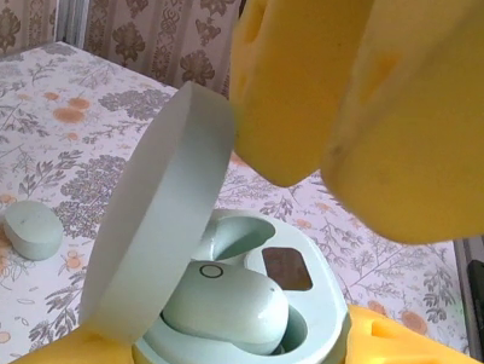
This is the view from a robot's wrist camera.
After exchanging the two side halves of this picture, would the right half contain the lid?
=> Yes.
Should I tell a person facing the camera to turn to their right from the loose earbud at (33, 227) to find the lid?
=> No.
